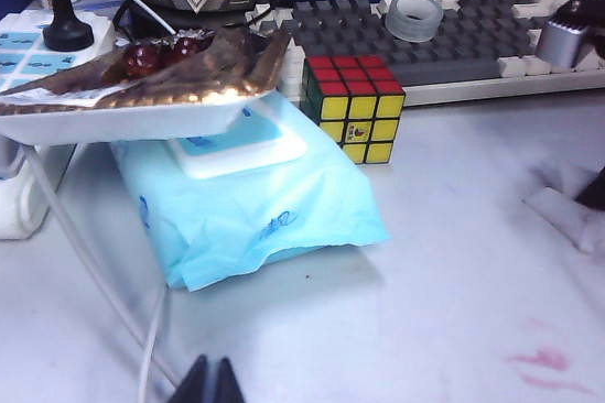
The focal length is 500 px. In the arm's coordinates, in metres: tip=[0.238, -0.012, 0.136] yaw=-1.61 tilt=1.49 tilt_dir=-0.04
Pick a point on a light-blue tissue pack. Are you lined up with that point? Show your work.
Light-blue tissue pack: at (252, 215)
Going straight down, the gripper lands: below the image
Gap right in the image ≈ 0.004 m
Gap up in the image ≈ 0.133 m
Image right, in the arm's axes = (cos(yaw), sin(yaw)) = (cos(-1.61), sin(-1.61)) = (-0.039, -0.999)
Image up, in the arm's axes = (-sin(yaw), cos(yaw)) = (0.999, -0.039)
Move = gap right × image right + gap up × image up = 0.004 × (-0.039, -0.999) + 0.133 × (0.999, -0.039) = (0.133, -0.009) m
New position = tip + move = (0.238, -0.012) + (0.133, -0.009) = (0.371, -0.021) m
Length of the move = √(0.133² + (-0.009)²) = 0.133 m
Lined up (within 0.02 m)? 0.133 ≥ 0.02, so no
